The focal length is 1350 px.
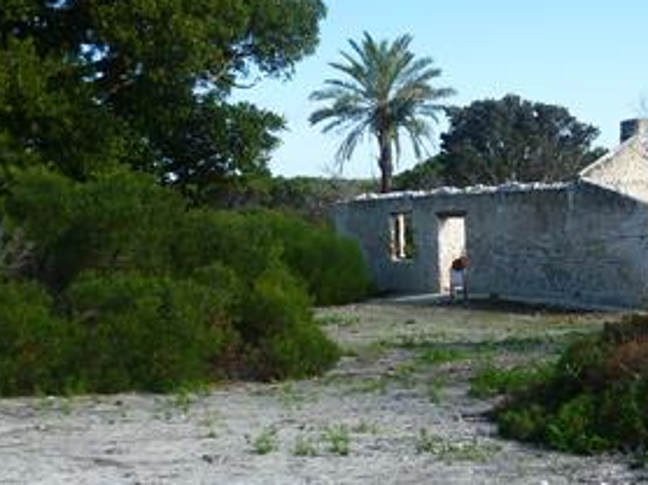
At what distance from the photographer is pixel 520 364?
53.3 ft

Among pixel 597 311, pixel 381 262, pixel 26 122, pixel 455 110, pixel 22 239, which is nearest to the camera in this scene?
pixel 22 239

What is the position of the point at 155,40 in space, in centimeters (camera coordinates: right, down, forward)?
(-288, -346, 2339)

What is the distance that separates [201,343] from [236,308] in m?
1.19

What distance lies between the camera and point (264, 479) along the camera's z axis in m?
9.57

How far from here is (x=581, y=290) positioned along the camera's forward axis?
2767 centimetres

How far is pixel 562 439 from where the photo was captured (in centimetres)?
1091

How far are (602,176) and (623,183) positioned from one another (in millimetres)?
712

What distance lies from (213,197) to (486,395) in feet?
54.2

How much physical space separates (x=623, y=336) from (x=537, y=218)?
16.6 meters

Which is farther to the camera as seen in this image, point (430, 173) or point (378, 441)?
point (430, 173)

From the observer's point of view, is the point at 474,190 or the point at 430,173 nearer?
the point at 474,190

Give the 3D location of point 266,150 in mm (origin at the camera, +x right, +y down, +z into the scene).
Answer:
(-1107, -1803, 26598)

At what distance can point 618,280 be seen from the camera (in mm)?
26580

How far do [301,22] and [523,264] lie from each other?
7.21 m

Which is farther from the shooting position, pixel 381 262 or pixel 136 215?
pixel 381 262

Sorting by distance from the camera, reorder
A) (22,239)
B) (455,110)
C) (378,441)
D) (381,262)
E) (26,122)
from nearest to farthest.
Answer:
(378,441), (22,239), (26,122), (381,262), (455,110)

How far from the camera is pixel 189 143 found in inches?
1019

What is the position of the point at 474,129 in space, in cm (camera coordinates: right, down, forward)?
(553, -416, 4950)

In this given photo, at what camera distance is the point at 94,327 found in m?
15.0

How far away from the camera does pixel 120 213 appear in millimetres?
16547

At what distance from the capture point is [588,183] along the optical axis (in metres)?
27.2

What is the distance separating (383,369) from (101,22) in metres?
9.07
